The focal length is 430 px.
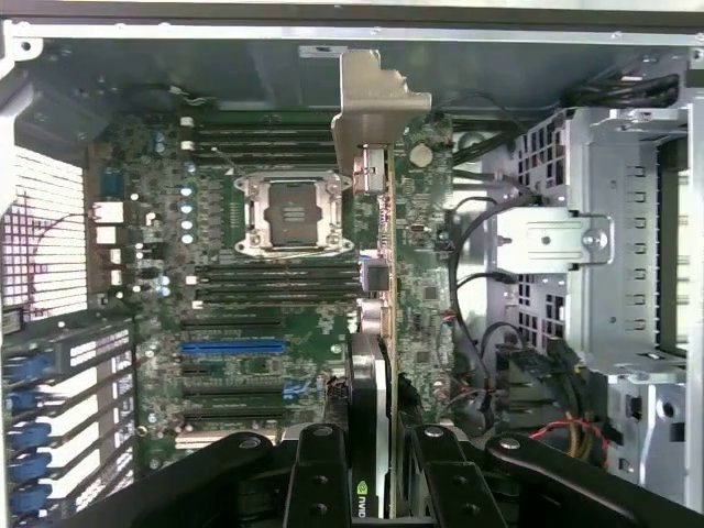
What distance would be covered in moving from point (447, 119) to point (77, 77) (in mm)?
286

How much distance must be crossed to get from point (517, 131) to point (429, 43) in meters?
0.19

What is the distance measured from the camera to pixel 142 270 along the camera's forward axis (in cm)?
37.6

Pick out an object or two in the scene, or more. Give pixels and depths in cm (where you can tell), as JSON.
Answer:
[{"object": "gpu", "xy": [378, 286]}, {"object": "green circuit motherboard", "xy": [275, 319], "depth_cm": 38.4}]

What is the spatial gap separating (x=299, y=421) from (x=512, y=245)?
9.33 inches

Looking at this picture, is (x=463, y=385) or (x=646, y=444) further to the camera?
(x=463, y=385)

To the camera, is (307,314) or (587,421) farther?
(307,314)

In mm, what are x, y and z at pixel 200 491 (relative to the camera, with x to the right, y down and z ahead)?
(-29, 43, 83)

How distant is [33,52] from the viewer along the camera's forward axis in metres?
0.23

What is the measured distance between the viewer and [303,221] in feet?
1.25

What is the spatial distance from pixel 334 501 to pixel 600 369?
0.836 feet

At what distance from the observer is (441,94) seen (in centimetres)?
34.7

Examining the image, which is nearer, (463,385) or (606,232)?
(606,232)

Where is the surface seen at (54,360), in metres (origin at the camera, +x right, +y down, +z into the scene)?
(-0.188, 0.058, 0.272)

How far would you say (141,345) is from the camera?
382mm

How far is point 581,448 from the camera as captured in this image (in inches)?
12.29

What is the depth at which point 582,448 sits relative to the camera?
312 millimetres

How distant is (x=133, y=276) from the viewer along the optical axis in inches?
14.77
